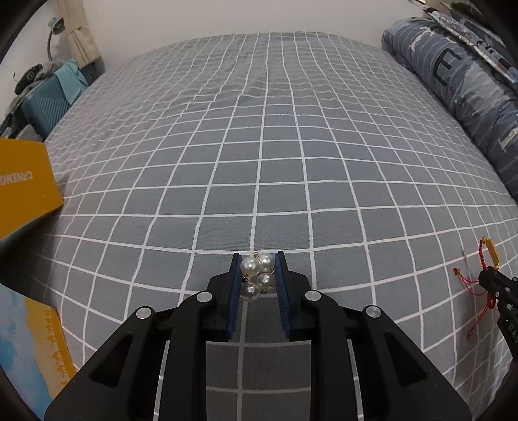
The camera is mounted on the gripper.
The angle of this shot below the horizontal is 54 degrees.
